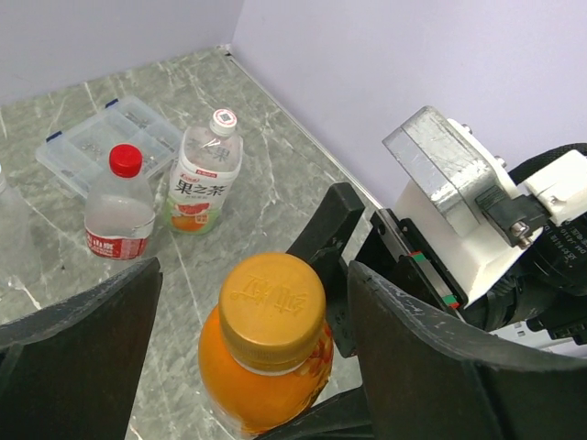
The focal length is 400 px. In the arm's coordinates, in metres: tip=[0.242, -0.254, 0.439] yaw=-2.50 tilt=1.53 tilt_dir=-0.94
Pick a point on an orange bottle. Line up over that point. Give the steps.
Orange bottle: pixel (266, 336)
Spot straight below the gripper: (252, 270)
Error right in the image ≈ 0.006 m
Error up in the image ≈ -0.025 m
Image right, in the arm's axes = (cos(yaw), sin(yaw)) = (cos(-2.50), sin(-2.50)) = (-0.801, -0.598)
Image up, in the arm's axes = (-sin(yaw), cos(yaw)) = (0.598, -0.801)
Move = error right · image right + error up · image up = 0.006 · (-0.801, -0.598) + (-0.025) · (0.598, -0.801) = (-0.020, 0.016) m
New position = tip + move = (0.242, -0.254) + (-0.020, 0.016) = (0.222, -0.238) m
Distance to move = √((-0.020)² + 0.016²) = 0.026 m
Lined up before the move (within 0.02 m)? 0.026 ≥ 0.02, so no
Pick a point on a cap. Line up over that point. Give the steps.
Cap: pixel (271, 295)
Spot straight below the gripper: (252, 270)
Error right in the image ≈ 0.008 m
Error up in the image ≈ -0.010 m
Image right, in the arm's axes = (cos(yaw), sin(yaw)) = (cos(-2.50), sin(-2.50)) = (-0.801, -0.598)
Image up, in the arm's axes = (-sin(yaw), cos(yaw)) = (0.598, -0.801)
Move = error right · image right + error up · image up = 0.008 · (-0.801, -0.598) + (-0.010) · (0.598, -0.801) = (-0.012, 0.003) m
New position = tip + move = (0.242, -0.254) + (-0.012, 0.003) = (0.230, -0.251) m
Distance to move = √((-0.012)² + 0.003²) = 0.012 m
Lined up before the move (within 0.02 m)? 0.012 < 0.02, so yes
